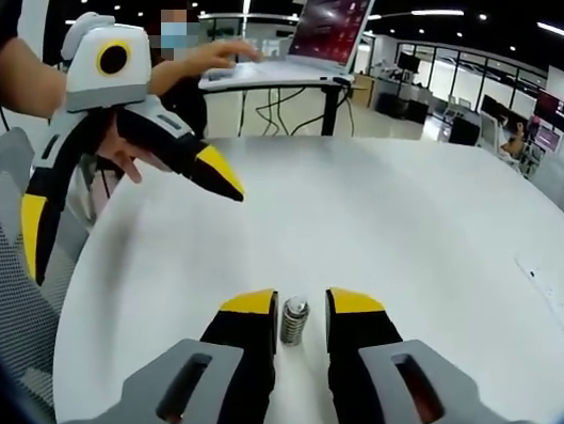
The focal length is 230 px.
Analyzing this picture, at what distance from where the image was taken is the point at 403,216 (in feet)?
0.922

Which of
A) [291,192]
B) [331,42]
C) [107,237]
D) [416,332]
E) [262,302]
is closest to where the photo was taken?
[262,302]

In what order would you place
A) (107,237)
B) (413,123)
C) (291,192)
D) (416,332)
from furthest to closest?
(413,123)
(291,192)
(107,237)
(416,332)

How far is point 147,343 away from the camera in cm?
13.4

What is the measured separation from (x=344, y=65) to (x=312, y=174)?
199 millimetres

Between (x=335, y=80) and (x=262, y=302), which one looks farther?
(x=335, y=80)

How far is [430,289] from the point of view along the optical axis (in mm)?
185

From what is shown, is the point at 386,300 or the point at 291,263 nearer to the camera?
the point at 386,300

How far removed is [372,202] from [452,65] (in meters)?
6.136

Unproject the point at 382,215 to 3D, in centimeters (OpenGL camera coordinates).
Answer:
(13.3, -0.6, -28.2)

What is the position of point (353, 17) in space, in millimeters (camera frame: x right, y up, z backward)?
(124, 344, -277)

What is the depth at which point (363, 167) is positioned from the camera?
15.47 inches

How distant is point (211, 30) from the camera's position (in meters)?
3.937

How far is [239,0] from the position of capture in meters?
3.409

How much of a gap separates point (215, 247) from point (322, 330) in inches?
5.17

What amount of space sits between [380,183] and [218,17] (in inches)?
233.31

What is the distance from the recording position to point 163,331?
0.146 m

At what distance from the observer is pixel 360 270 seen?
0.209 m

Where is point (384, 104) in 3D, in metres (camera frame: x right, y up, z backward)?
(2.201, 2.294, -4.115)

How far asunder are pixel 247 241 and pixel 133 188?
0.213 meters

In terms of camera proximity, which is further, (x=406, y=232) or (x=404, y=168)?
(x=404, y=168)

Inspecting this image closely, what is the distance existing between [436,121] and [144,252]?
5.817 meters

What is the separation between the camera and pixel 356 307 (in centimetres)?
8.7
